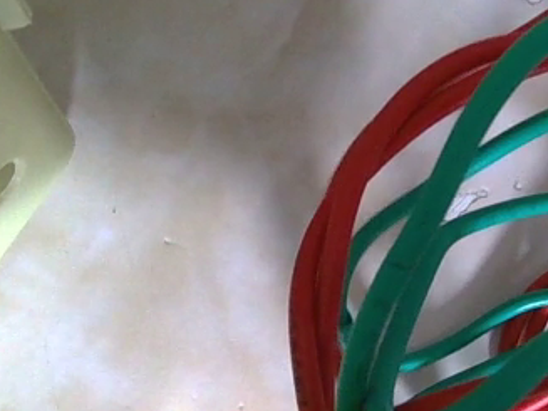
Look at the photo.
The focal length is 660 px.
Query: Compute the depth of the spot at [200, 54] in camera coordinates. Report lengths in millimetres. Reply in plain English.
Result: It's 129 mm away.
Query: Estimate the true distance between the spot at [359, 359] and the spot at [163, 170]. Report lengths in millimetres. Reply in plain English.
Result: 65 mm or so.
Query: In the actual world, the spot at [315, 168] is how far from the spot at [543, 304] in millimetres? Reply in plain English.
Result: Best guess: 49 mm.
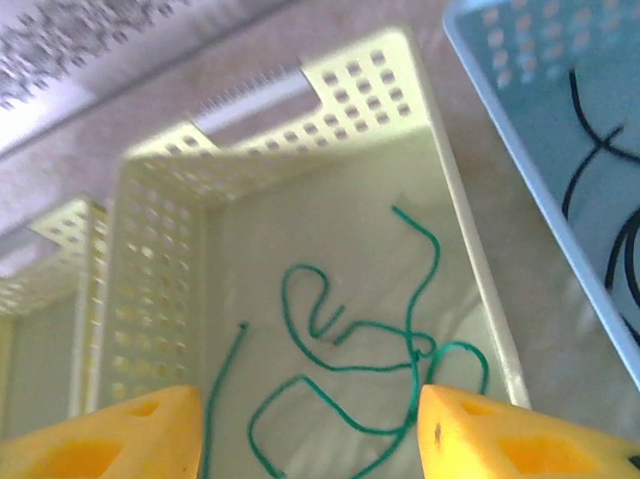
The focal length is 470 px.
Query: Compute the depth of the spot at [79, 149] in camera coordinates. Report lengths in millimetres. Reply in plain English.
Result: It's 497 mm away.
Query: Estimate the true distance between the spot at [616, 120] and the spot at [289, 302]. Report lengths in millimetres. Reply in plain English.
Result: 216 mm or so.
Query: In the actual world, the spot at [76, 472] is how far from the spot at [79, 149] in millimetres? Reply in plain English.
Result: Best guess: 499 mm.
